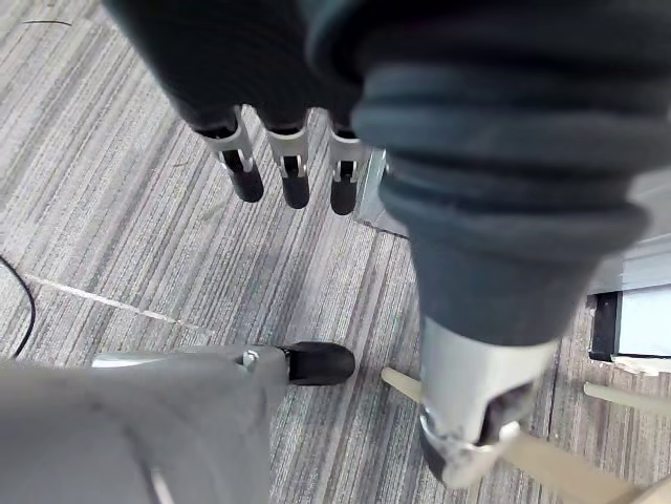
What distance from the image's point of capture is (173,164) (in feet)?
1.861

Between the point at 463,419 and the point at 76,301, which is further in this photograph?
the point at 76,301

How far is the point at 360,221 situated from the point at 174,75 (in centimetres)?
53.9

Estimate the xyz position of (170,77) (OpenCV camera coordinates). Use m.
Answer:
(-0.035, -0.037, 0.064)

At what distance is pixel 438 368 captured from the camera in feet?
0.272

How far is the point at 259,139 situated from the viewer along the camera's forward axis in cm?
59.9

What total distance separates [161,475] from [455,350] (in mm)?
105

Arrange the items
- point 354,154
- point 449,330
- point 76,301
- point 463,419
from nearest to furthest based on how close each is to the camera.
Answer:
point 449,330
point 463,419
point 354,154
point 76,301

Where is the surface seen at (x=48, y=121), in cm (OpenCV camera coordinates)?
(-51.5, -24.6, 55.1)

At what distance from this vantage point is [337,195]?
17.7 cm

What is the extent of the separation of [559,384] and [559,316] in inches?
27.24

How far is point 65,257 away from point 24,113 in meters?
0.275

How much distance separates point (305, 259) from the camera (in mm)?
568

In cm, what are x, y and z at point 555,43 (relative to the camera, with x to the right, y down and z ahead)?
(2.4, -2.5, 3.6)

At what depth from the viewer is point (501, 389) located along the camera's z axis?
0.080 metres

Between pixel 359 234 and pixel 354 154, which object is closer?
pixel 354 154

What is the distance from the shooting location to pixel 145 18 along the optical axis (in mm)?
50

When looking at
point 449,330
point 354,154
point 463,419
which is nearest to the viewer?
point 449,330

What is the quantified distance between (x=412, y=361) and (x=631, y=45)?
0.571 metres

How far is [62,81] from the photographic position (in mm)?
568

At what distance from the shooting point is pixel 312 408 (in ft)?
1.713

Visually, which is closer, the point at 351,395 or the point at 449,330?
the point at 449,330

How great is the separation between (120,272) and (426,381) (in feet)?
1.908
